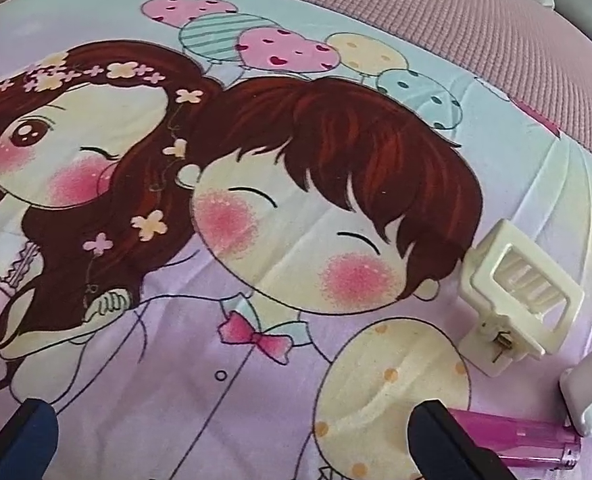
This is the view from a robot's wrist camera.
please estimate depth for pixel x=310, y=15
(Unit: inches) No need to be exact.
11 inches.
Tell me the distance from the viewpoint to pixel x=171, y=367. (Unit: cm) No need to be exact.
13 centimeters.
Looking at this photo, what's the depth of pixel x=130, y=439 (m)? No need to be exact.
0.11 meters.
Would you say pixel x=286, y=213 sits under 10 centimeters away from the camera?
No.
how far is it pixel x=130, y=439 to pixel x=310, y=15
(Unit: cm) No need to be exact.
30 centimeters.
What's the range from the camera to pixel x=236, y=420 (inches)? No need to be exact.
5 inches.
